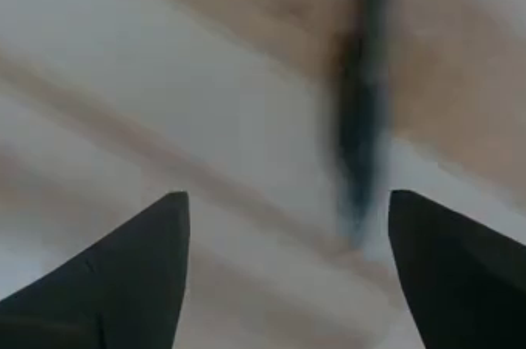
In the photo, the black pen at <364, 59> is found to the right of the gripper.
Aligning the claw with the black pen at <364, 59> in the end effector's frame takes 2.2 cm right and 2.4 cm up.
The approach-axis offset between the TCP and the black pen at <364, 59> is 3.3 cm.
